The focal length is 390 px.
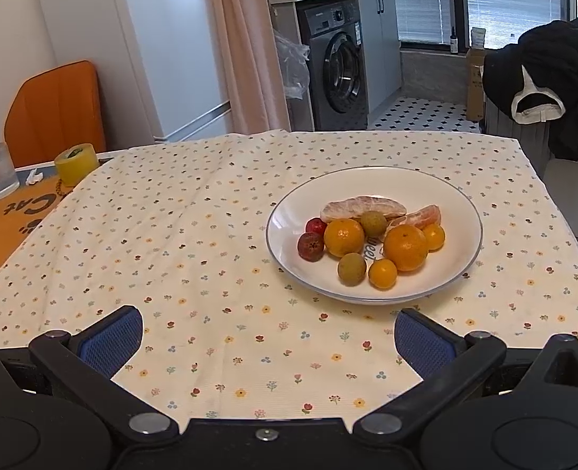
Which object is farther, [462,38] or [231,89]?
[462,38]

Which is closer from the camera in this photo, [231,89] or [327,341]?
[327,341]

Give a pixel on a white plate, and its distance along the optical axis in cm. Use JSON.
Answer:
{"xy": [455, 204], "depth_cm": 37.8}

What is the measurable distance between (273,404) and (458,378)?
22.8 centimetres

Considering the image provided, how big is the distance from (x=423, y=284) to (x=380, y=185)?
146 millimetres

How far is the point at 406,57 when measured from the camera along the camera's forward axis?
8.404ft

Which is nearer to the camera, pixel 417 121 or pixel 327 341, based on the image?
pixel 327 341

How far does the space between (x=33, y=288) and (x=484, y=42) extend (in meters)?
2.79

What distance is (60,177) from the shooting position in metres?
0.63

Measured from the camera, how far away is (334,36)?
177.6cm

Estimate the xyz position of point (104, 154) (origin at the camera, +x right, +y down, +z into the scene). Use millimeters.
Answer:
(-372, -162, 725)

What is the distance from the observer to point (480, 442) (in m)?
0.05

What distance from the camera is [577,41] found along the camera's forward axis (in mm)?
853

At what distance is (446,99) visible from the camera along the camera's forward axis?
256.9cm

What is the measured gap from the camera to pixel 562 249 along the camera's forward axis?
0.34 metres

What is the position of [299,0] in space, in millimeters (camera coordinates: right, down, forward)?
(56, -1016, 1503)

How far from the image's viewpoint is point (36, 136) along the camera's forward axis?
3.816 ft

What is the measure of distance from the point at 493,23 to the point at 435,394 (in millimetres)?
2920
